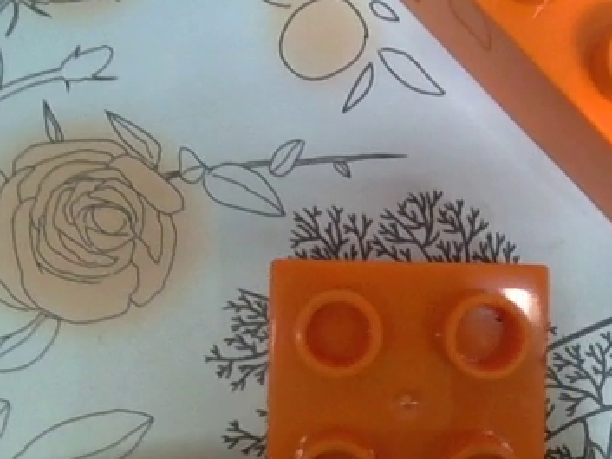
- real distance pixel 44,264 to pixel 42,394: 2 cm
- lens-to-pixel 259,421 distance: 9 cm
- Euclidean pixel 208,458–pixel 482,163: 6 cm
- 3D distance between pixel 259,421 and pixel 543,177: 5 cm
- camera range to pixel 543,177: 9 cm
- pixel 482,163 camera distance: 9 cm
- pixel 44,264 depth from viewpoint: 10 cm
